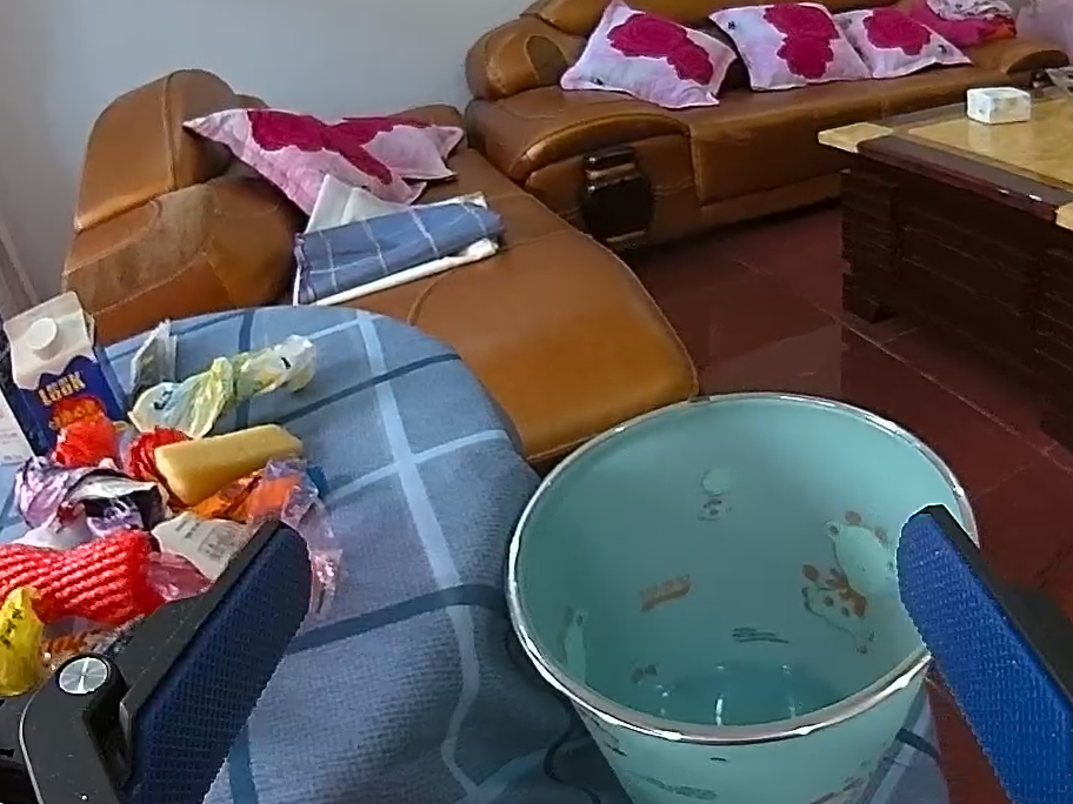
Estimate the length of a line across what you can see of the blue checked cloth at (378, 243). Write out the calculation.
Real span ≈ 36.4 cm
Edge pixels: (295, 273), (483, 207)
Span in pixels = sqrt((483 - 295)^2 + (273 - 207)^2) = 199 px
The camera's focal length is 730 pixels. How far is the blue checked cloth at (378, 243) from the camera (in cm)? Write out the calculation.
Depth = focal length * real span / span in pixels = 730 * 36.4 / 199 = 133.5 cm
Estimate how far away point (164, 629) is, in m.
0.077
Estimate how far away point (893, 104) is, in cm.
216.6
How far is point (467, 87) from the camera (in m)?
2.679
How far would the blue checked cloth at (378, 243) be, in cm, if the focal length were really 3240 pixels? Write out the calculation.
Depth = focal length * real span / span in pixels = 3240 * 36.4 / 199 = 592.6 cm
